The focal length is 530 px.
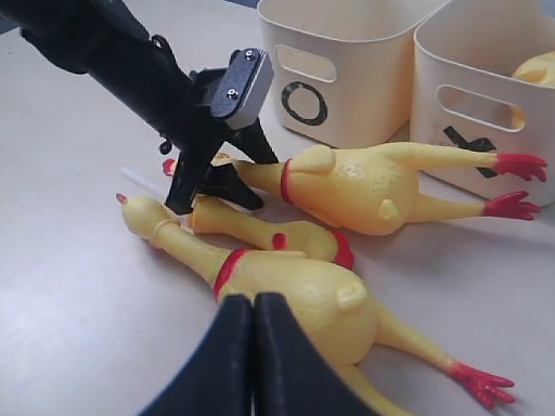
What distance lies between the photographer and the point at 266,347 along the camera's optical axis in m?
0.093

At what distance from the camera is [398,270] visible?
0.489m

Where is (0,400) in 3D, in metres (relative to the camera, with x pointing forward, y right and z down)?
(0.419, -0.218, 0.151)

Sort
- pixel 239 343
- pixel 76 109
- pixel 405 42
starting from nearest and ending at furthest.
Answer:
pixel 239 343 < pixel 405 42 < pixel 76 109

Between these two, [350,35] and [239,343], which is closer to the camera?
[239,343]

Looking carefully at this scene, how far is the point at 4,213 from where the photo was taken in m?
0.580

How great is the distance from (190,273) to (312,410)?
17.21 inches

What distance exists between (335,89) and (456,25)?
15.1cm

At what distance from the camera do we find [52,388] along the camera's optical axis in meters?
0.424

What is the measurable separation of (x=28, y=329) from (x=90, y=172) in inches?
8.53

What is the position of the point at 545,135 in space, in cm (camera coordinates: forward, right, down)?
(46.1, 22.5, -6.1)

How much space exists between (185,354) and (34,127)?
43.2cm

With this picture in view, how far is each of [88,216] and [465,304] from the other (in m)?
0.383

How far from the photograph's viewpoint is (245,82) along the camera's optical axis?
42.5cm

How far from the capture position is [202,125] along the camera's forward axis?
1.458 feet

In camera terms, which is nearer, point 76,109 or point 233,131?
point 233,131

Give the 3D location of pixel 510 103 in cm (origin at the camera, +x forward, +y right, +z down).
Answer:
(45.6, 19.4, -8.8)

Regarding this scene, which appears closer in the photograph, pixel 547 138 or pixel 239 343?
pixel 239 343

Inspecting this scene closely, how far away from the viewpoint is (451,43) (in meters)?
0.585

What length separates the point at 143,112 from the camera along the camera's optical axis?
1.425ft

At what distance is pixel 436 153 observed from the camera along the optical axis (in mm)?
475

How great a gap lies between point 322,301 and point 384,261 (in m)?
0.137

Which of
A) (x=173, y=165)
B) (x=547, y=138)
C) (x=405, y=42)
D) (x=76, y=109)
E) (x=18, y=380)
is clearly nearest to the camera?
(x=18, y=380)
